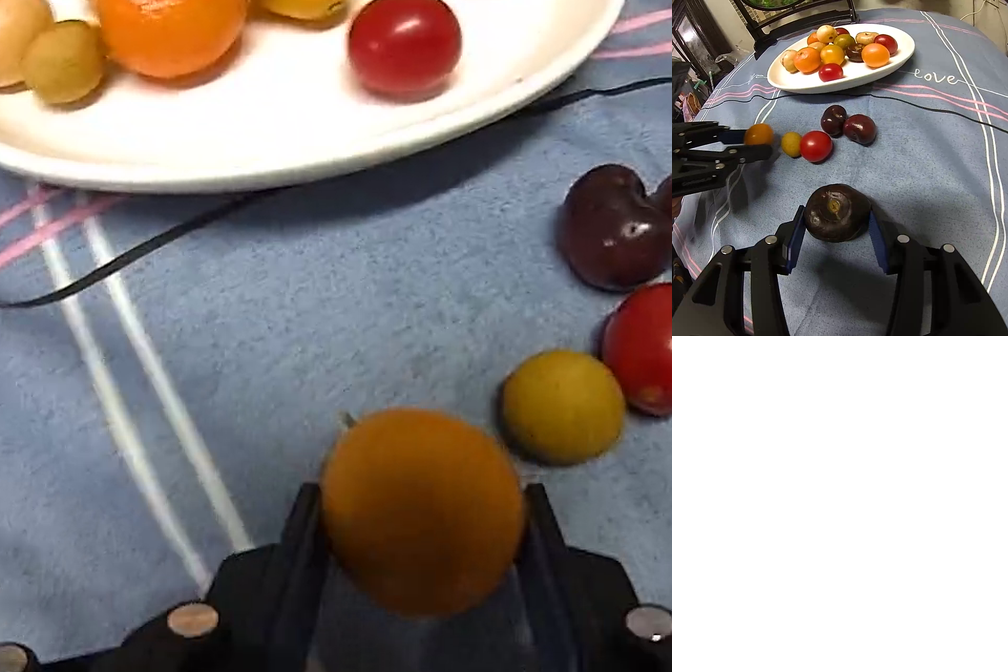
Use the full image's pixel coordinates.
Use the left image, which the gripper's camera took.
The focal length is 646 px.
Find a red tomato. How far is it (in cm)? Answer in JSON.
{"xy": [665, 350], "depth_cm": 13.7}
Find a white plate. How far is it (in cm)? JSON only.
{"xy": [253, 141], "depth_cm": 16.9}
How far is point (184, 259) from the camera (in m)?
0.16
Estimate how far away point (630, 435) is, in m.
0.15
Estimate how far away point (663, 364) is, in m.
0.14
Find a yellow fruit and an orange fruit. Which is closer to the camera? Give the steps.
Yellow fruit: at (561, 404), depth ~ 13.4 cm
Orange fruit: at (422, 509), depth ~ 10.0 cm
Compare the depths: 10.0 < 13.4
Closer: orange fruit
